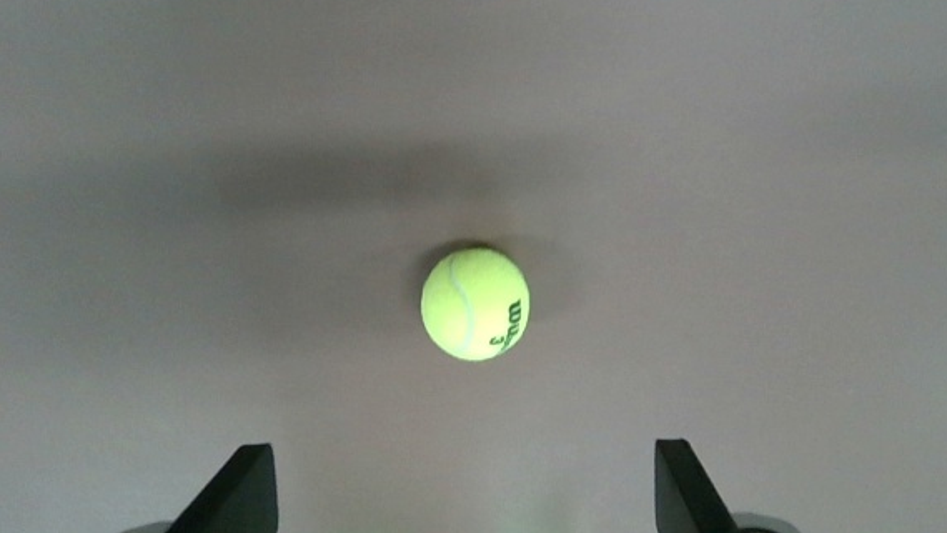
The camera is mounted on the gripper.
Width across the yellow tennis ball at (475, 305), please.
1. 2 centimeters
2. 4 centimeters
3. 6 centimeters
3
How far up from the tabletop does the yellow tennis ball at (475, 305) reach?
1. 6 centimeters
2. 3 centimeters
1
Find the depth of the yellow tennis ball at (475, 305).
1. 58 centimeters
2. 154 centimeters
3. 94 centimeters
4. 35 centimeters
4
